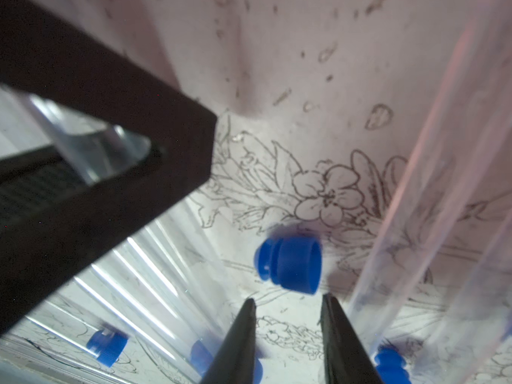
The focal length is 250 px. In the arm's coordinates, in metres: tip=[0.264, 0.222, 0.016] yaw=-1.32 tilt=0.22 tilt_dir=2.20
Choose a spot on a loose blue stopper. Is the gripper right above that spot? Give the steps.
Loose blue stopper: at (289, 264)
Spot straight below the gripper: (296, 290)
Offset right in the picture ~ -0.001 m
Offset up in the picture ~ 0.026 m
Picture right, in the arm's axes = (cos(yaw), sin(yaw)) = (cos(-1.32), sin(-1.32)) = (0.248, -0.969)
Picture up, in the arm's axes = (-sin(yaw), cos(yaw)) = (0.969, 0.248)
Move = offset right * picture right + offset up * picture up = -0.001 * (0.248, -0.969) + 0.026 * (0.969, 0.248) = (0.025, 0.007) m
New position = tip + move = (0.264, 0.222) + (0.025, 0.007) = (0.289, 0.229) m
Length of the move = sqrt(0.025**2 + 0.007**2) = 0.026 m
Lined up (within 0.02 m)? 0.026 >= 0.02, so no
